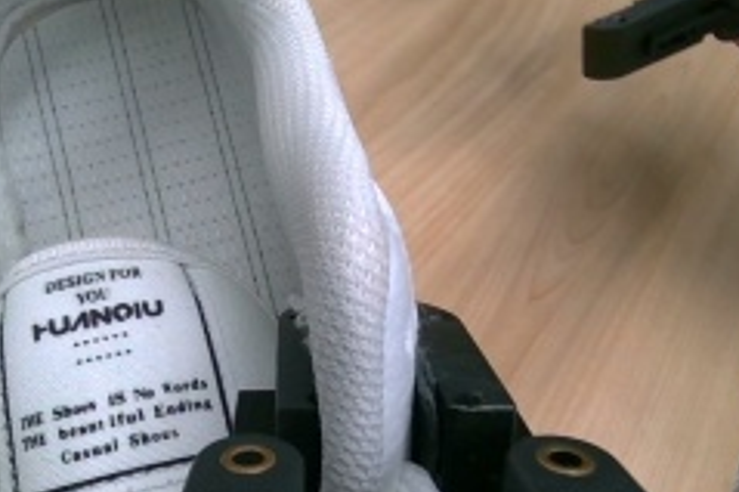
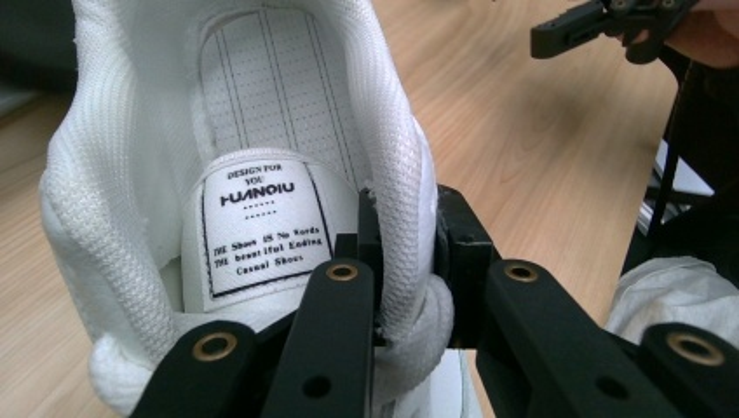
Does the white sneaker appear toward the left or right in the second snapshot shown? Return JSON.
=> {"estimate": "left"}
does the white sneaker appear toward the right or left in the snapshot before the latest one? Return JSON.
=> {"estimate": "left"}
